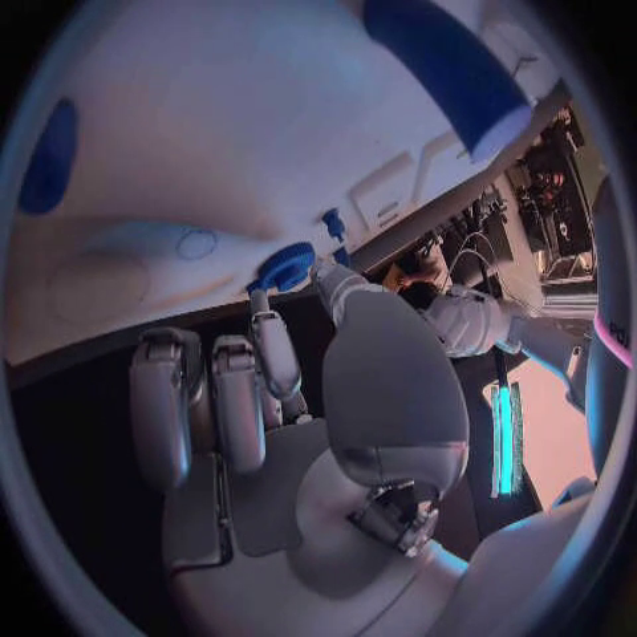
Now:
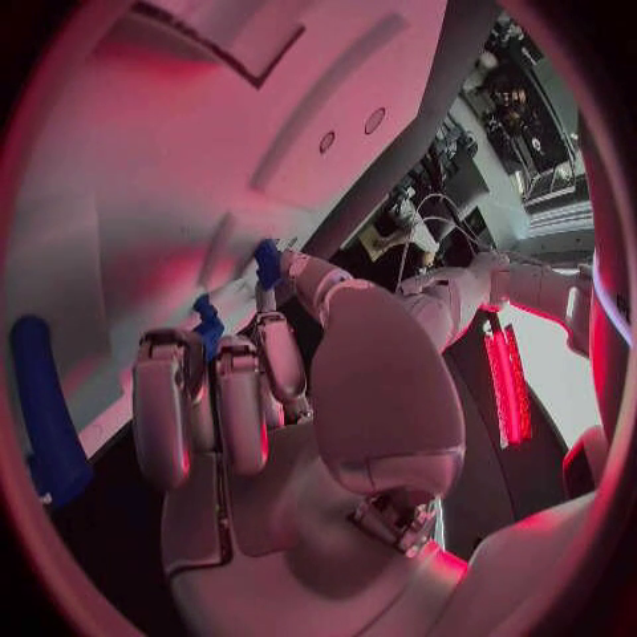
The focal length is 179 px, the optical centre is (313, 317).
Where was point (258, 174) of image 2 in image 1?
[427, 147]
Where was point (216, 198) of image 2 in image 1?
[412, 140]
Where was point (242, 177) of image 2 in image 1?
[424, 141]
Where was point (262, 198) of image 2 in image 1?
[416, 164]
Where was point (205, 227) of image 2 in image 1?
[395, 152]
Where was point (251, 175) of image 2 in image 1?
[426, 145]
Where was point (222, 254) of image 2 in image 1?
[385, 181]
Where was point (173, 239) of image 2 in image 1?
[388, 138]
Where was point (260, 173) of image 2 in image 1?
[429, 147]
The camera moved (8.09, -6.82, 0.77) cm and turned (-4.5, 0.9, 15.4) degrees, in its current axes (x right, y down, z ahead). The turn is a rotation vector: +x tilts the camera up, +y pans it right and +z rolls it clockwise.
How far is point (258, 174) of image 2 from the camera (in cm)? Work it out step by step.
Match in image 1: (427, 147)
Lens distortion: too large to triangulate
Depth by eye ≈ 7.8 cm
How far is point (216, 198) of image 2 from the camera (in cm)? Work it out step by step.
Match in image 1: (412, 140)
Lens distortion: too large to triangulate
Depth by eye ≈ 7.0 cm
